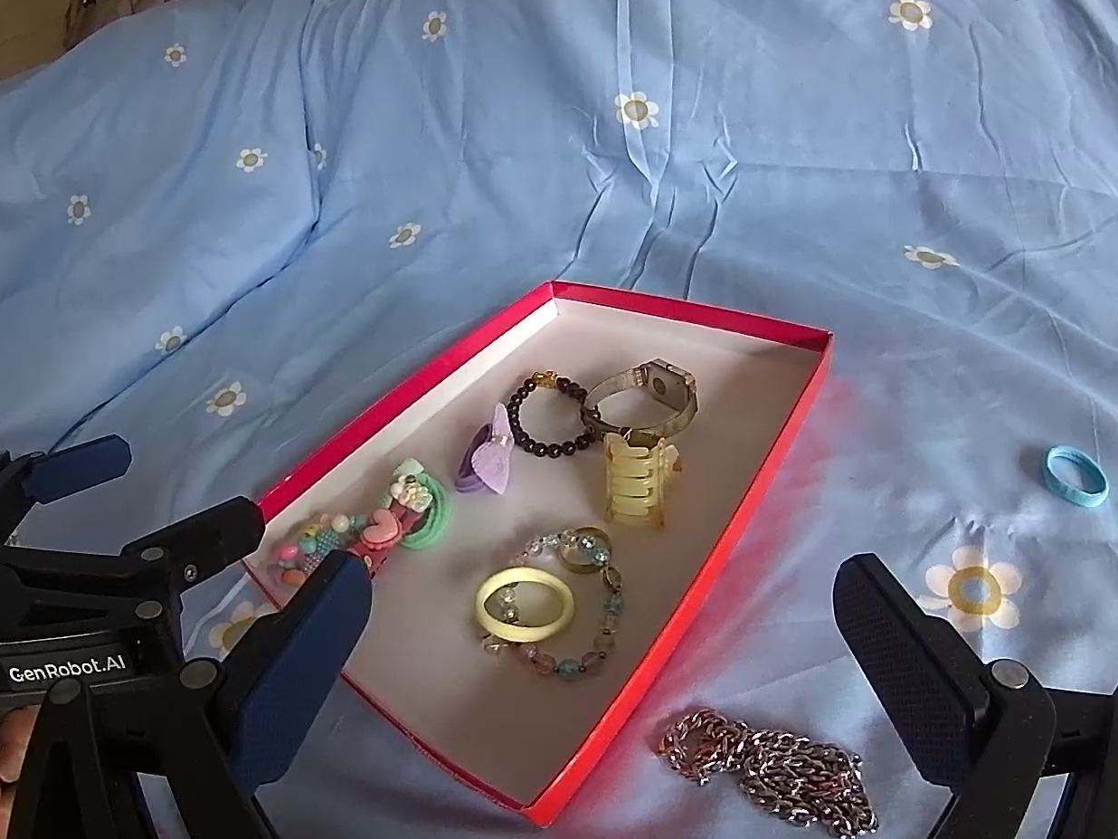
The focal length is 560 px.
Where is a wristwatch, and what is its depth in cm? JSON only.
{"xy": [675, 387], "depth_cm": 30.0}
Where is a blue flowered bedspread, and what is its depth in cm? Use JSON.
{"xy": [232, 215], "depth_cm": 66.1}
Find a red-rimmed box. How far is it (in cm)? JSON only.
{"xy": [519, 735], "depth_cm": 16.6}
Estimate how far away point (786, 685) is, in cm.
16.4
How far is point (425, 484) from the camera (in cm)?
27.3
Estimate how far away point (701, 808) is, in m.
0.133
